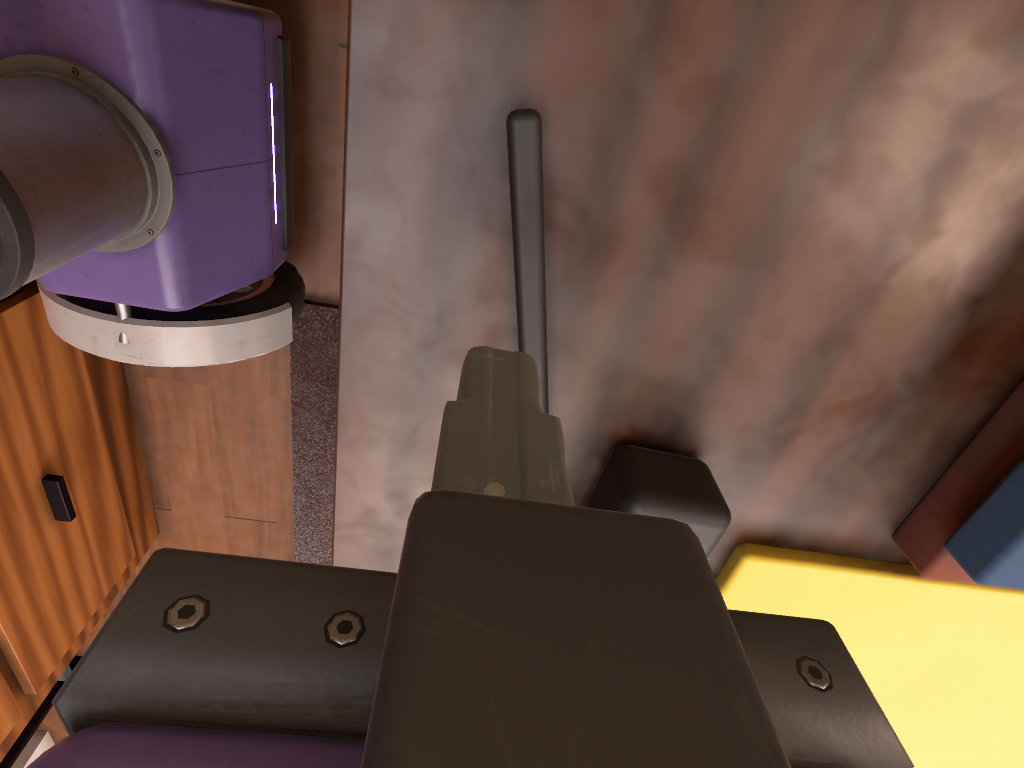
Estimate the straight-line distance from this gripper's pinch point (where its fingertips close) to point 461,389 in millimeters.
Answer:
25

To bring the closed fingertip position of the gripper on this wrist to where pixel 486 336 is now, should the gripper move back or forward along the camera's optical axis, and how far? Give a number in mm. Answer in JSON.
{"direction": "forward", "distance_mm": 103}

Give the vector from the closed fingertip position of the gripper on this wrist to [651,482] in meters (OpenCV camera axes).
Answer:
(0.075, 0.048, 0.110)

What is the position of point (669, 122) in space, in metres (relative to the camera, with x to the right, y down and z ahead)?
(0.063, -0.104, 0.212)

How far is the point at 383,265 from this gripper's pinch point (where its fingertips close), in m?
0.11

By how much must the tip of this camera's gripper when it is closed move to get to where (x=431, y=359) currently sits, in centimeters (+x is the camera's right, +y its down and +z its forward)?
(-3.5, -1.4, 11.0)

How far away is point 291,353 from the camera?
3.616ft

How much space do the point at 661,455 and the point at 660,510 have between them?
0.129 ft

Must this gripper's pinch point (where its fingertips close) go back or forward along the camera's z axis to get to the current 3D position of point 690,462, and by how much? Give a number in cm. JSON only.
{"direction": "forward", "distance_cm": 13.4}

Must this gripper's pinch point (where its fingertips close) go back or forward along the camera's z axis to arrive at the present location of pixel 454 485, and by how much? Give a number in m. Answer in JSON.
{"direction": "back", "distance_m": 0.058}

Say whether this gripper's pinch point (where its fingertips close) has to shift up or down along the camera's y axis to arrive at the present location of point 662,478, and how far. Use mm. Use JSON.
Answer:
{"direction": "down", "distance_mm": 47}

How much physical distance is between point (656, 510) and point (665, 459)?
1.48 inches

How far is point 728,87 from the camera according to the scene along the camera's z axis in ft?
0.68

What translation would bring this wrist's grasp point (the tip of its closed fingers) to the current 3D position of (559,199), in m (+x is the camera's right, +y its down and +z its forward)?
(0.025, -0.080, 0.069)

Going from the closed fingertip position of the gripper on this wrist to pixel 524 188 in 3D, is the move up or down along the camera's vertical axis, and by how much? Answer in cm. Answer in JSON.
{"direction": "up", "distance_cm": 8.1}

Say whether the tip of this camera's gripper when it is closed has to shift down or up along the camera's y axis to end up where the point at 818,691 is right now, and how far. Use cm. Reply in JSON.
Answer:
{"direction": "down", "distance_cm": 3.8}

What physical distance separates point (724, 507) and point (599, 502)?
0.06 m

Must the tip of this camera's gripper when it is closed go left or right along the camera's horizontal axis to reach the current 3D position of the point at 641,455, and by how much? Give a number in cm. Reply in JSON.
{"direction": "right", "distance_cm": 7.5}

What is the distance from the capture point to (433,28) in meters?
0.19

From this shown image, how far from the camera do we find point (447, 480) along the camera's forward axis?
0.332ft
